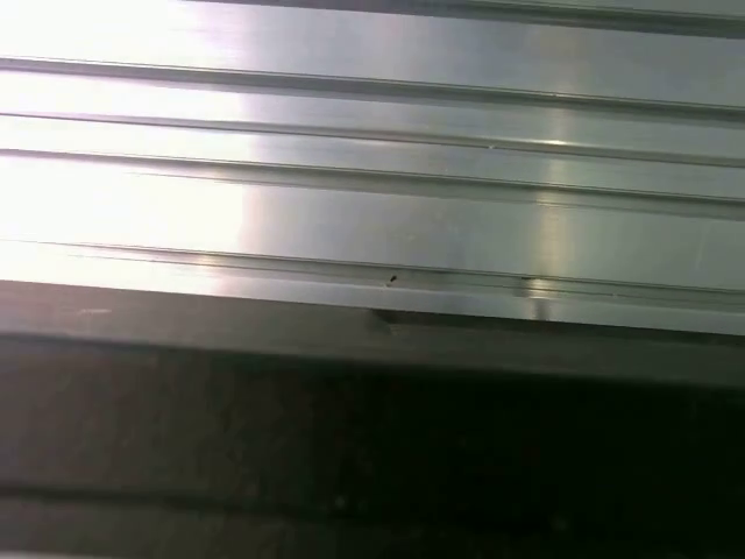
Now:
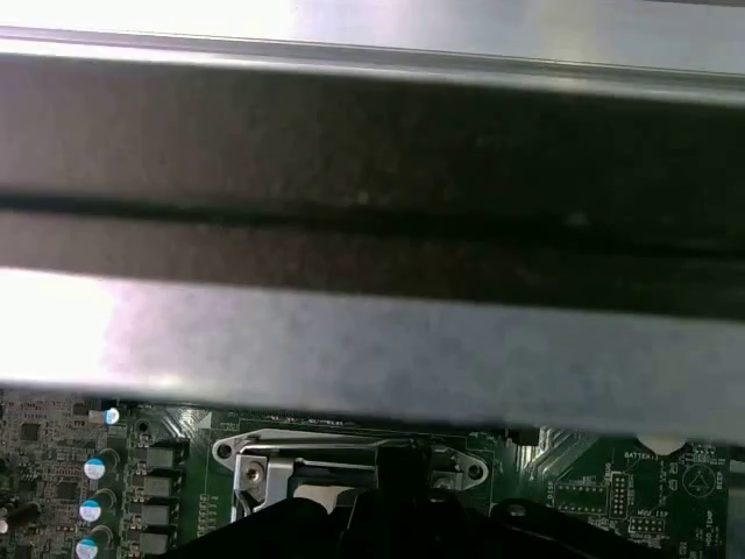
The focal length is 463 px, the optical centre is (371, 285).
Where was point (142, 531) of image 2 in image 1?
out of view
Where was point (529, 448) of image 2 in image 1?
hidden
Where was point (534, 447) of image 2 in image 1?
hidden
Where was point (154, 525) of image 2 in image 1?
out of view
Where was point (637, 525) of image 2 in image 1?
out of view
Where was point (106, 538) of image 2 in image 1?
out of view
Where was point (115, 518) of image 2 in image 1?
out of view
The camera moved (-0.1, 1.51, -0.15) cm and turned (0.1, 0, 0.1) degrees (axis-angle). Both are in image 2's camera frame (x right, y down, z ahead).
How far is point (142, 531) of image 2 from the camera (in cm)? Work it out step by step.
Match in image 1: out of view, so can't triangulate
Depth by eye ≈ 16.9 cm
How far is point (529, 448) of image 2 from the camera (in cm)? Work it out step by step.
Match in image 1: hidden, so can't triangulate
Depth by eye ≈ 17.4 cm
